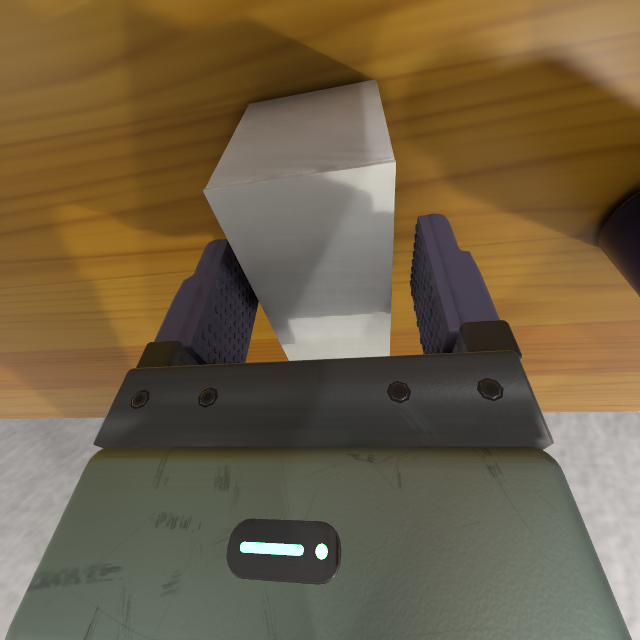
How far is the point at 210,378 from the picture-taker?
0.072m

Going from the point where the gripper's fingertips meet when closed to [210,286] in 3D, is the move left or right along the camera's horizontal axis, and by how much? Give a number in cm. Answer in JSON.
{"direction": "left", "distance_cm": 4.1}

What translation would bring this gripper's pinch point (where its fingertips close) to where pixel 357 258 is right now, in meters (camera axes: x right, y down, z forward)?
(0.010, 0.004, -0.029)

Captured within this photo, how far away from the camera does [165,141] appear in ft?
0.450

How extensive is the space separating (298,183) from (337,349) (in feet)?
0.283

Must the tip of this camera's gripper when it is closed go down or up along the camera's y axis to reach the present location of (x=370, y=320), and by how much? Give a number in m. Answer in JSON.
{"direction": "down", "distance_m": 0.025}

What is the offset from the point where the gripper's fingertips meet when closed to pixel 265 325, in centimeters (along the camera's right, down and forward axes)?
(-4.9, 2.9, 12.2)

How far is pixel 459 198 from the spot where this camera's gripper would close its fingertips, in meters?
0.083

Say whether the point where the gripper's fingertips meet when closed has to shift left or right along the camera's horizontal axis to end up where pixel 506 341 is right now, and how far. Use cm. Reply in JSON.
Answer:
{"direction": "right", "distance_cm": 4.2}

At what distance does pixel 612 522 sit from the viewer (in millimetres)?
843

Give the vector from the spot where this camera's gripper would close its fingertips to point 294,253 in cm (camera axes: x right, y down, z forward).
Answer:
(-1.1, 0.2, -2.9)

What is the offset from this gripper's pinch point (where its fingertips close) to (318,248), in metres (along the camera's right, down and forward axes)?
(-0.003, 0.001, -0.032)

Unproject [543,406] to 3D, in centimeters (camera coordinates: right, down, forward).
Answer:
(27.4, 10.6, 36.3)

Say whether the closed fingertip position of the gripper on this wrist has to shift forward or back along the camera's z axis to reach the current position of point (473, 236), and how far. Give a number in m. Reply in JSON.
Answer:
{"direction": "forward", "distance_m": 0.042}

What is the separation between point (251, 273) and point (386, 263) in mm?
48

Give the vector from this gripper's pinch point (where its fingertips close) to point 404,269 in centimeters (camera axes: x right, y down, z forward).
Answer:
(5.3, -0.8, 6.5)

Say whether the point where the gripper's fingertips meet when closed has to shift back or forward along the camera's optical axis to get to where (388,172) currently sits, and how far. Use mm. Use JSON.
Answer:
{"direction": "back", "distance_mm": 52}

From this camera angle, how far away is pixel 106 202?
16.4 centimetres

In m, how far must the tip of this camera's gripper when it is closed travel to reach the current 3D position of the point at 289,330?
0.035

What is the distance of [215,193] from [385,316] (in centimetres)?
7.8
